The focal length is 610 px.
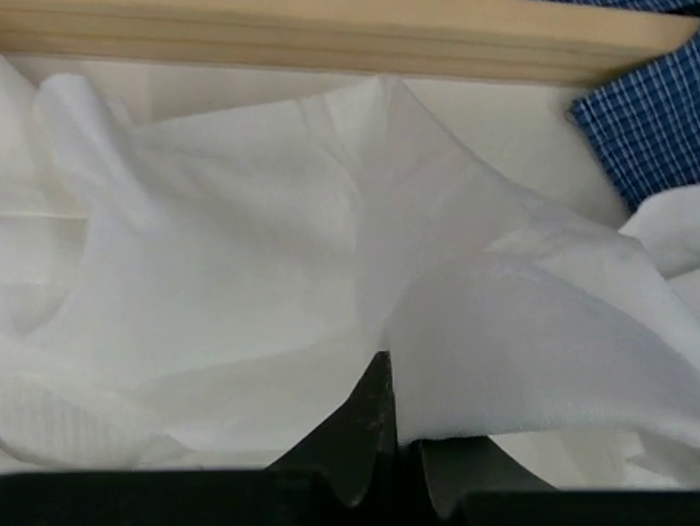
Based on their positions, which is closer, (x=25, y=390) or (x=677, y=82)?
(x=25, y=390)

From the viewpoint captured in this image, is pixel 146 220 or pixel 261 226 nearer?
pixel 146 220

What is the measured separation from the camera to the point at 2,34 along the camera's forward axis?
0.787ft

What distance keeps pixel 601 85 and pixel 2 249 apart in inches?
11.25

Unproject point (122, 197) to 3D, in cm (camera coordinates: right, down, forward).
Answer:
(-7.5, -2.2, 20.8)

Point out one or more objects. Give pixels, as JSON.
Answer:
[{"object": "white cloth", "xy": [359, 228]}]

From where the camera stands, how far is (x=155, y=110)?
0.876 ft

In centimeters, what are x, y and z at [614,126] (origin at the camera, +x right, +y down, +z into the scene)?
(13.6, -7.0, 30.3)

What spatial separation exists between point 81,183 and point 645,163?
0.875 feet

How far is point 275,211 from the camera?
24.0 centimetres

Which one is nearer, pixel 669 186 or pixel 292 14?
pixel 292 14

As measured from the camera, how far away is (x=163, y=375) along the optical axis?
0.798 ft

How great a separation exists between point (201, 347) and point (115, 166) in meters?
0.078

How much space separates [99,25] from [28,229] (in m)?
0.082

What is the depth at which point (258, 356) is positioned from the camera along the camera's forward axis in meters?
0.255

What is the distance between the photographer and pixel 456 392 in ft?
0.347

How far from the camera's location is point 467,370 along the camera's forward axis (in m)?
0.109

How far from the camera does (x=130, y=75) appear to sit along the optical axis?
0.266m
